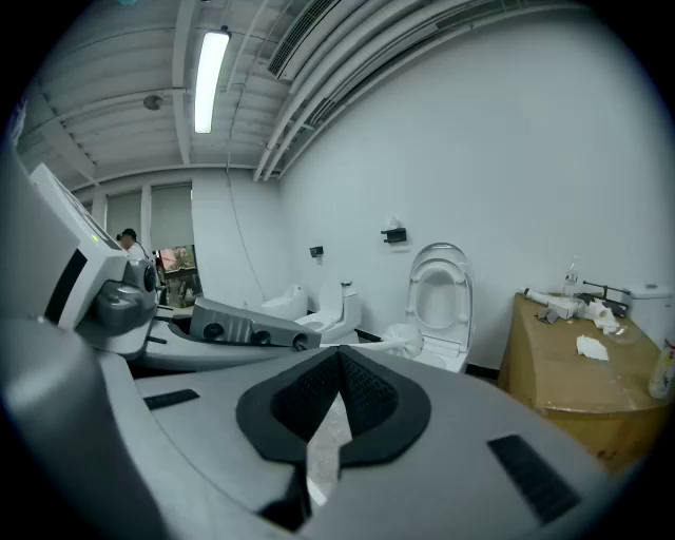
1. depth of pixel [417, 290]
The depth is 0.855 m.
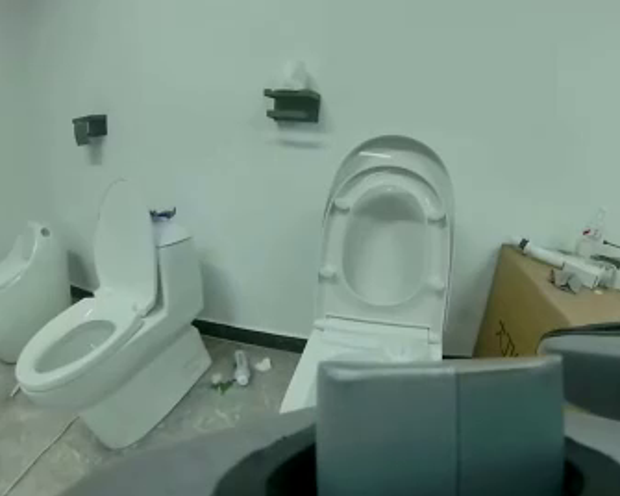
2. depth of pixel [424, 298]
The depth is 0.710 m.
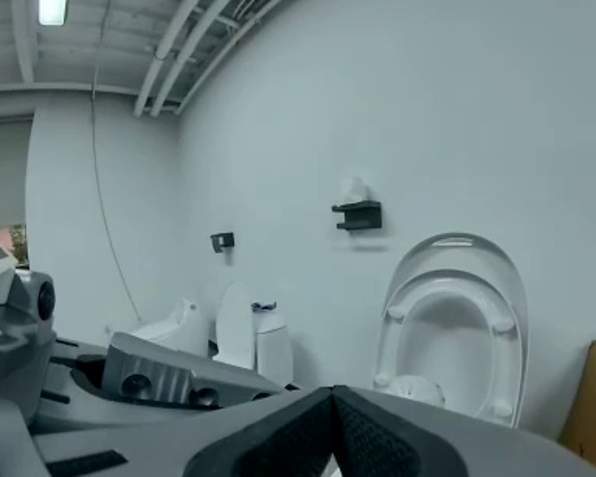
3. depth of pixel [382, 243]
The depth is 0.860 m.
